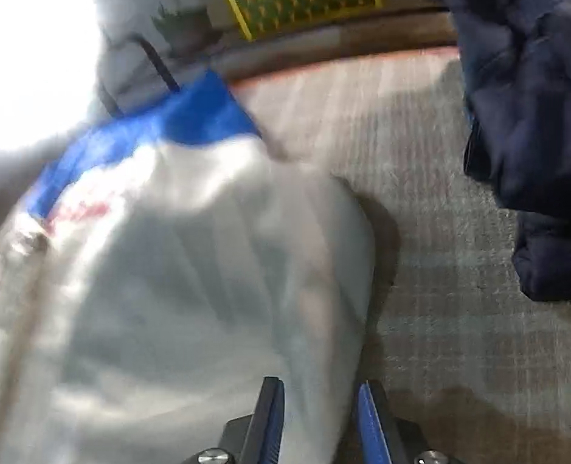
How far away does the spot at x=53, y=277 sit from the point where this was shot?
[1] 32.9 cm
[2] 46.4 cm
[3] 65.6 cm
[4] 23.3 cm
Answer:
1
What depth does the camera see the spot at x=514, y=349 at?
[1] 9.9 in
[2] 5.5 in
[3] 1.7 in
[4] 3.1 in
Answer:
2
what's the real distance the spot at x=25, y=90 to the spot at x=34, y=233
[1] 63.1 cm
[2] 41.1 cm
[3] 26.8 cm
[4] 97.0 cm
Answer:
2
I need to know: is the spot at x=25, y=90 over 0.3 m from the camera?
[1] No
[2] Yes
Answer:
2
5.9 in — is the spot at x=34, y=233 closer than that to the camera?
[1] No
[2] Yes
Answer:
1
